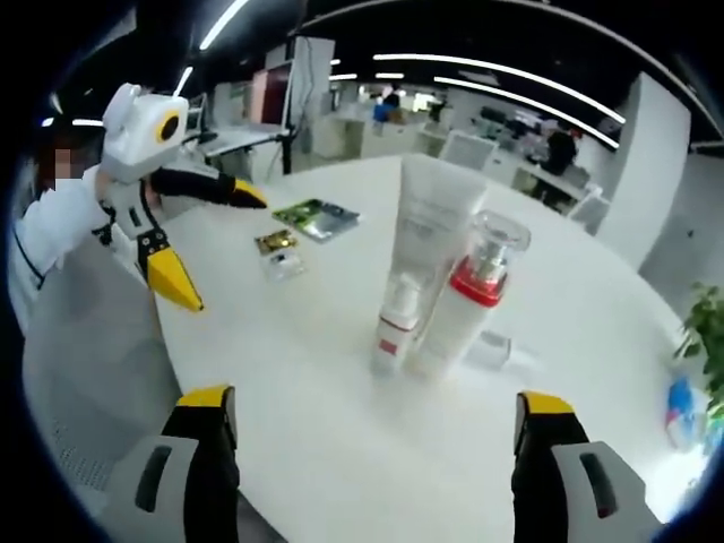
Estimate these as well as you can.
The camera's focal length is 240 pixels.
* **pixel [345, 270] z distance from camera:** 0.341 m.
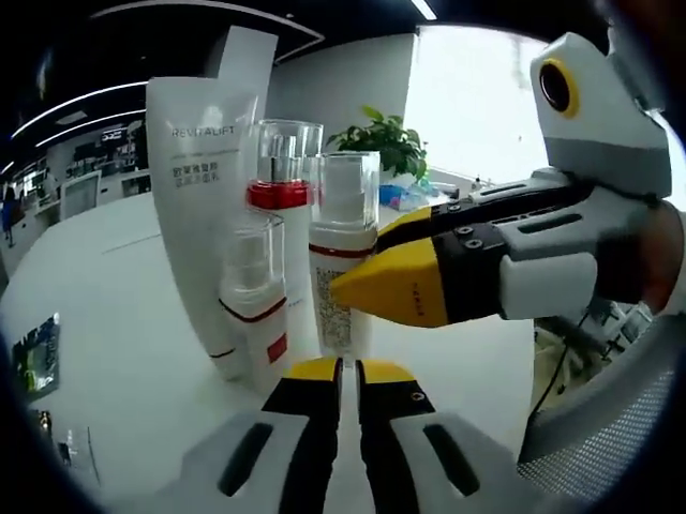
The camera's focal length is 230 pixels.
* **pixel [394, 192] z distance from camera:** 0.667 m.
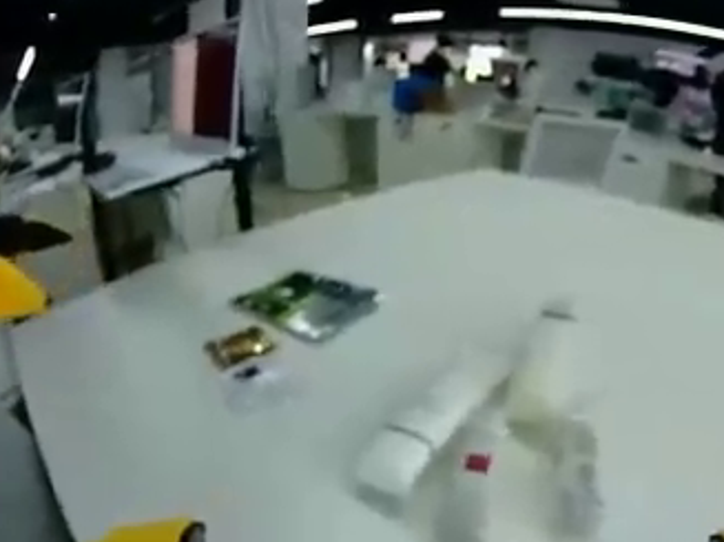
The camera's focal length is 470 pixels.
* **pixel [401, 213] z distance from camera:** 0.872 m.
